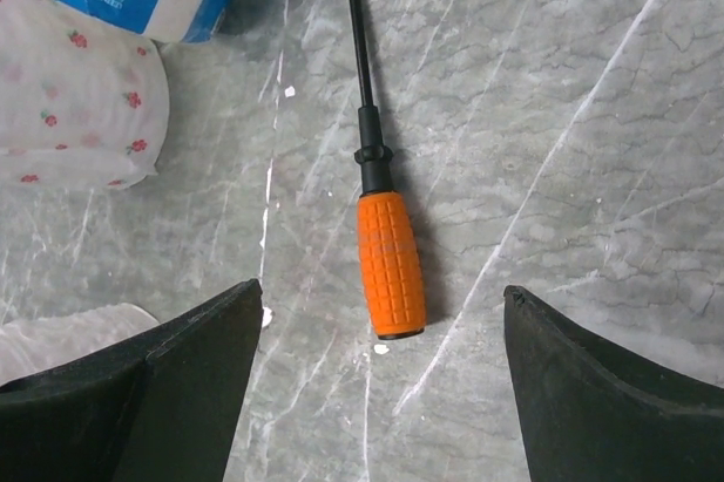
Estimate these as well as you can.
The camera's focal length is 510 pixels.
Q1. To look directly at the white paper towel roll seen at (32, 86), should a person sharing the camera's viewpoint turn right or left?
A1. Left.

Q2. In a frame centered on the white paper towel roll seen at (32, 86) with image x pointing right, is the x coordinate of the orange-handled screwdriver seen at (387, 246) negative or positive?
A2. Positive.

